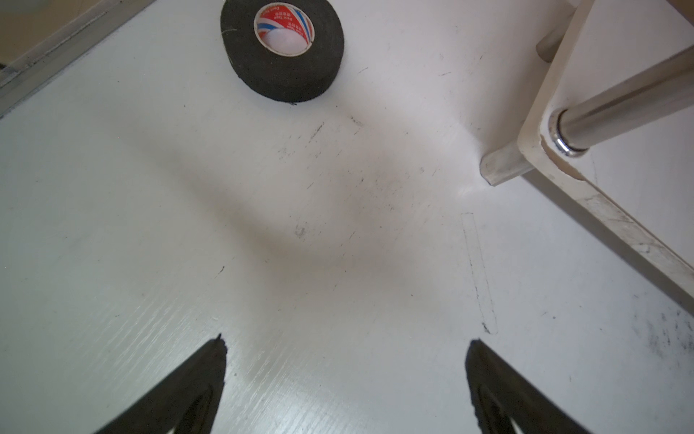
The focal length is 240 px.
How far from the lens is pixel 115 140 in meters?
0.16

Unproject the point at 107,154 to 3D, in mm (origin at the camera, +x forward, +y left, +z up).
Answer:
(155, 153, 37)

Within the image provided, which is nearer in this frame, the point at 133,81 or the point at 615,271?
the point at 133,81

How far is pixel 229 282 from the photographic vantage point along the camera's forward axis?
15.6 centimetres

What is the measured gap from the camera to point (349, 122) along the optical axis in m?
0.20

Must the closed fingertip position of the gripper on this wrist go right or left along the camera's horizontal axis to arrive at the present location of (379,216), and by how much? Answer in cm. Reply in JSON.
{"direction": "right", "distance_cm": 2.5}

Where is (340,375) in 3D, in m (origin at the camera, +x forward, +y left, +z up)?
(0.160, 0.004, -0.099)

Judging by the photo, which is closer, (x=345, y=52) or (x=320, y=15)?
(x=320, y=15)

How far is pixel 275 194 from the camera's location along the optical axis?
17.2cm

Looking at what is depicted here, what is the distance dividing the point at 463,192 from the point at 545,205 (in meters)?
0.09

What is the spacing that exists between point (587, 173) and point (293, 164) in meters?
0.19

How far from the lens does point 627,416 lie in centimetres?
19.9

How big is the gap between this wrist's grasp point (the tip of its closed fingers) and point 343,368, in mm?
79

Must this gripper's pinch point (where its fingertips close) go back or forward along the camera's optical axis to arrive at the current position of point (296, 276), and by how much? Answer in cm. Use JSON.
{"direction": "forward", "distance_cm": 7.0}

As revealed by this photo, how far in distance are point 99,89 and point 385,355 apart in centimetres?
25.6

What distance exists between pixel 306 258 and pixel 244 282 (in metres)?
0.04

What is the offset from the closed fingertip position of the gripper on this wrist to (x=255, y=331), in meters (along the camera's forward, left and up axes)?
(0.059, 0.058, -0.018)

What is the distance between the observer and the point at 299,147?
0.598ft

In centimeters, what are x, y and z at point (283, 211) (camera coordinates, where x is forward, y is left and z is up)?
(17.1, 4.4, 0.3)

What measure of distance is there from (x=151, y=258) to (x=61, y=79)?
127 millimetres

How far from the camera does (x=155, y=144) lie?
162 mm

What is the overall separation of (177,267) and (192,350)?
0.05 meters

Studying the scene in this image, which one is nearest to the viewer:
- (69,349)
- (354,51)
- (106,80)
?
(69,349)

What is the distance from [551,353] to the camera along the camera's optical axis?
0.638ft

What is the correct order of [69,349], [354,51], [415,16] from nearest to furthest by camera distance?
[69,349], [354,51], [415,16]

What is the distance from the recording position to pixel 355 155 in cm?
19.1

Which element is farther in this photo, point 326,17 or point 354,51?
point 354,51
